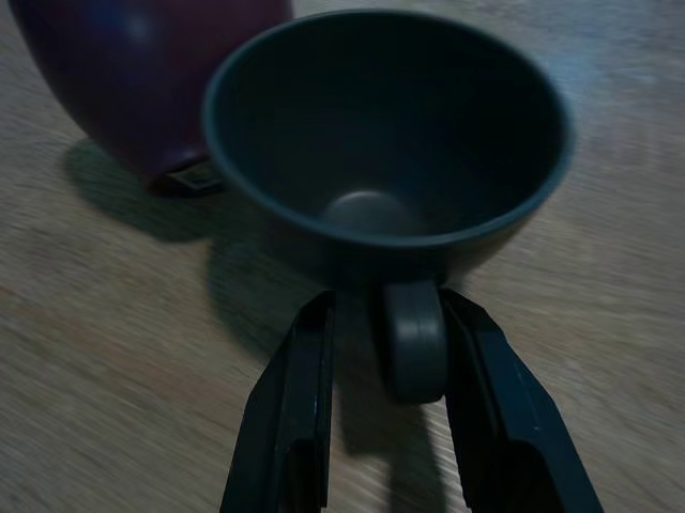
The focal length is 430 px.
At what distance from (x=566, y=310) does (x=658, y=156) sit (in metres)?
0.104

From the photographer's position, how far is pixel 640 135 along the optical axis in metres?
0.208

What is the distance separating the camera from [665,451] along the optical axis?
0.419ft

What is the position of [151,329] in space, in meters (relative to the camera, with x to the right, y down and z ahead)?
(-0.066, 0.027, 0.149)

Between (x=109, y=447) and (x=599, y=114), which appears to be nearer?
(x=109, y=447)

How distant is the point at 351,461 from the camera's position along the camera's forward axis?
126 millimetres

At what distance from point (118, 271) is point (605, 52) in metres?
0.278

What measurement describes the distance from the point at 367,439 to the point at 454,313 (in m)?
0.062

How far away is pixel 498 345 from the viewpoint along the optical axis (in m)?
0.079

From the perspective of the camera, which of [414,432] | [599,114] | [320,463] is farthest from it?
[599,114]

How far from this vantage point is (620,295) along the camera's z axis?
157mm

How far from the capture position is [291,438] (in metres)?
0.066

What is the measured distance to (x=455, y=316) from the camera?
87 millimetres

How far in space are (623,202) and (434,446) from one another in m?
0.133

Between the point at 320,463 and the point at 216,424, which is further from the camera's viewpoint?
the point at 216,424

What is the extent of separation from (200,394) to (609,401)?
0.129m

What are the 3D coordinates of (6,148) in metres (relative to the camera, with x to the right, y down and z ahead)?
(-0.156, -0.049, 0.200)

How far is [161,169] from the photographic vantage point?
13.3cm

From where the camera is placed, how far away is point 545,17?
0.262 meters

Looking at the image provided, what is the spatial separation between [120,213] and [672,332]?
0.702ft

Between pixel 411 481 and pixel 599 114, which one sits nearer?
pixel 411 481

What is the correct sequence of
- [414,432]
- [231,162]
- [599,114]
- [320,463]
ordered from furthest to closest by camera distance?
[599,114] → [414,432] → [231,162] → [320,463]

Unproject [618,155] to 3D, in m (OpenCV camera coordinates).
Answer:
(0.128, -0.045, 0.199)
